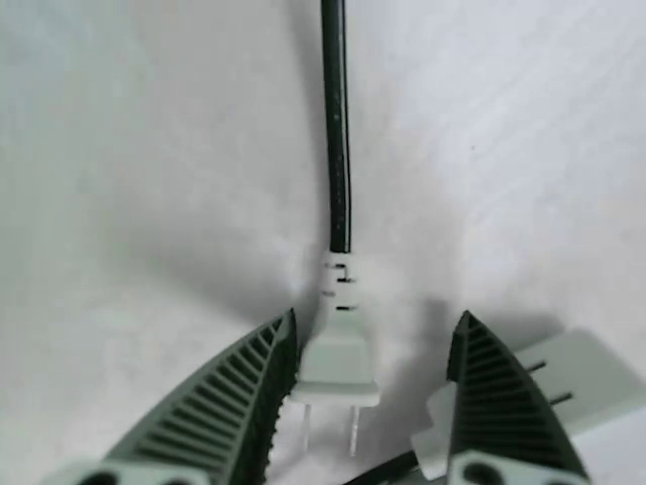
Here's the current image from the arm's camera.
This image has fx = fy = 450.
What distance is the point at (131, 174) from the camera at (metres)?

0.117 metres or so.

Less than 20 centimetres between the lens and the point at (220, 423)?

Yes

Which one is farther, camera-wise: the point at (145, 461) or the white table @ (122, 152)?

That's the white table @ (122, 152).

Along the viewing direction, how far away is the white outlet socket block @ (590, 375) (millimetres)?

I'd estimate 117 millimetres.

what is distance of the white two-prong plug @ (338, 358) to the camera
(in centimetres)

Somewhere near 12.2 centimetres.

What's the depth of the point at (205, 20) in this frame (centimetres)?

11.0 centimetres, roughly.

